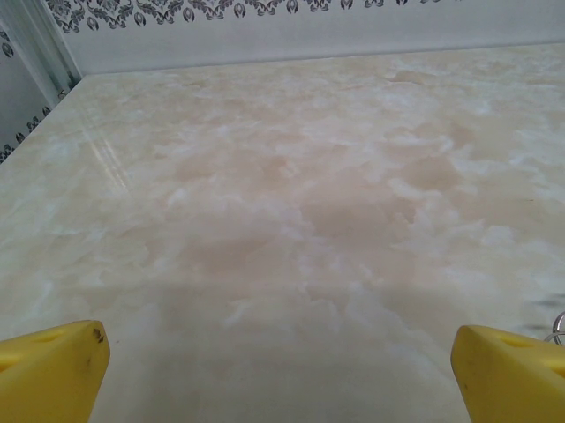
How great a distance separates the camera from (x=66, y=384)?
0.079 metres

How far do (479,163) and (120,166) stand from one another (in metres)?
0.271

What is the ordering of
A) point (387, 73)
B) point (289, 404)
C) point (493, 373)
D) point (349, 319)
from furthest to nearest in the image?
point (387, 73) → point (349, 319) → point (289, 404) → point (493, 373)

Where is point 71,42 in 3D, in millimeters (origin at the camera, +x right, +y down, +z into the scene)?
(-254, -213, 426)

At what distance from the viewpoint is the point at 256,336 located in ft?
0.558

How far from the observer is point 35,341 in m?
0.079

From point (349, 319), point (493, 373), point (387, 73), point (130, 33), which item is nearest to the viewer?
point (493, 373)

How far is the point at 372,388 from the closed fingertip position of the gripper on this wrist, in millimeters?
80

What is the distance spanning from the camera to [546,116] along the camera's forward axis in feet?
0.888

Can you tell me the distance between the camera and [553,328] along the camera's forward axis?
15.7 centimetres

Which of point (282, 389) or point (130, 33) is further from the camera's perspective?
point (130, 33)

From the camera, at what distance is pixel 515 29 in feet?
1.223

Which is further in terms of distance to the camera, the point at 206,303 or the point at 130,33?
the point at 130,33

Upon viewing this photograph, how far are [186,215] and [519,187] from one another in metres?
0.218

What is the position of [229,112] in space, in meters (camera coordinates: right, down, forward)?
(-0.043, -0.095, 0.321)

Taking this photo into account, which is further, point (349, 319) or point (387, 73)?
point (387, 73)

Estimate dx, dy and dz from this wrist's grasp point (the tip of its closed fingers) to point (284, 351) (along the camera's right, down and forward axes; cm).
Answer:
(0.3, 3.0, 7.0)

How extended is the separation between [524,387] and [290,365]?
0.348 ft

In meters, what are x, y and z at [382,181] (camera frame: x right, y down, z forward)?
(0.072, -0.022, 0.237)

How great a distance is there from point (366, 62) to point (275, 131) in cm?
15.3

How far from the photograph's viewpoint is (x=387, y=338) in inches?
6.41

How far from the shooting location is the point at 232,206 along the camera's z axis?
234mm

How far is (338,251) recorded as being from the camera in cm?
20.1

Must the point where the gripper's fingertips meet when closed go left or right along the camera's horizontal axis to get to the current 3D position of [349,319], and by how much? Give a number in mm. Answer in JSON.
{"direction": "right", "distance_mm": 35}

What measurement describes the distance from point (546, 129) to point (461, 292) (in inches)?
6.79

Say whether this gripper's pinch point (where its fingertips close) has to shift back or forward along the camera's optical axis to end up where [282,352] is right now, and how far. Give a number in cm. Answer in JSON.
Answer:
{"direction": "forward", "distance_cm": 7.0}

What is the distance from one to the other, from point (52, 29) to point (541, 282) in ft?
1.755
